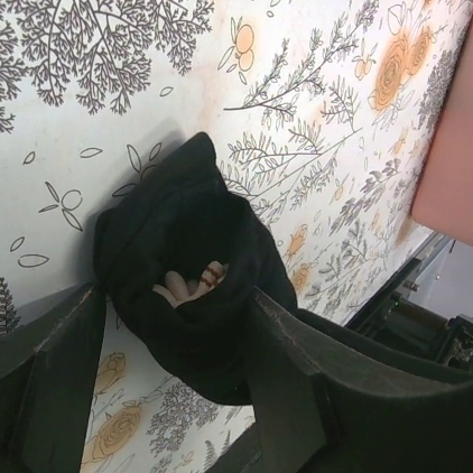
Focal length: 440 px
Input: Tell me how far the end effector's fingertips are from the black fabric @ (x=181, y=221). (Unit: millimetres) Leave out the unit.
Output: 24
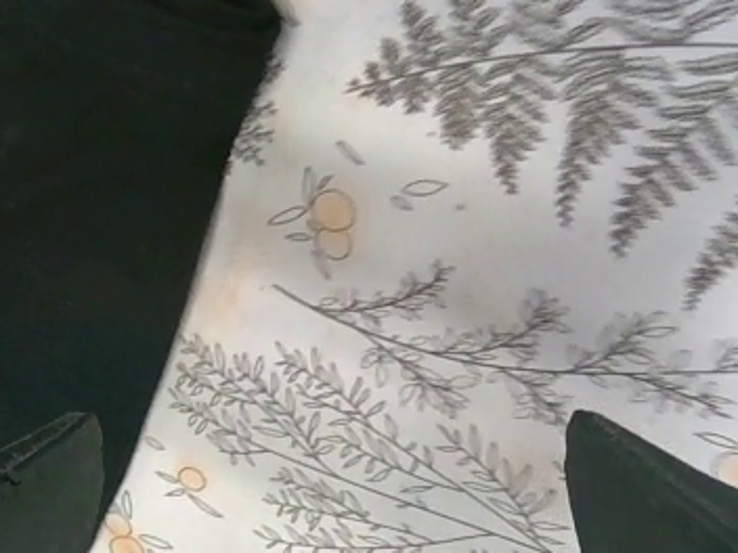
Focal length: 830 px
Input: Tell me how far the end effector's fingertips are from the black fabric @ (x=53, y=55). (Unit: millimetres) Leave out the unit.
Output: 96
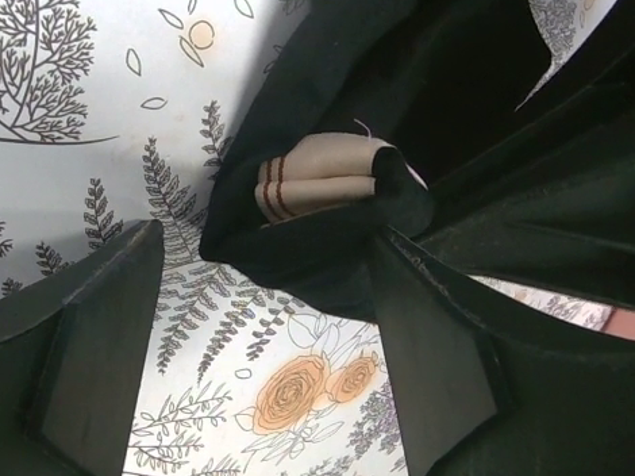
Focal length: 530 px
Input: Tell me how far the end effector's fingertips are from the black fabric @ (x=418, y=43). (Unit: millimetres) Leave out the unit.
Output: 75
